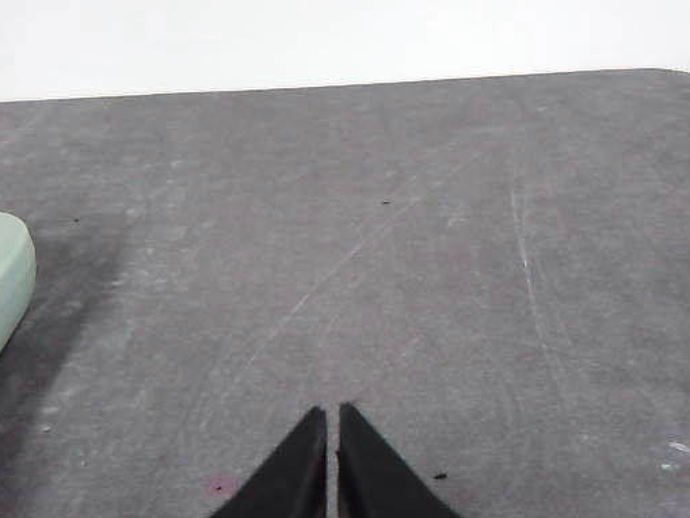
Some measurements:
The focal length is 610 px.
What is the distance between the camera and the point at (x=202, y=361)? 30.9 cm
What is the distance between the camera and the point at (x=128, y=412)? 28.0 cm
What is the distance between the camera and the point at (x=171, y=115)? 62.4 cm
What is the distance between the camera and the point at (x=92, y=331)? 33.1 cm
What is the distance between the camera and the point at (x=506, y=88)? 67.3 cm
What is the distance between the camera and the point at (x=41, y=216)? 44.6 cm
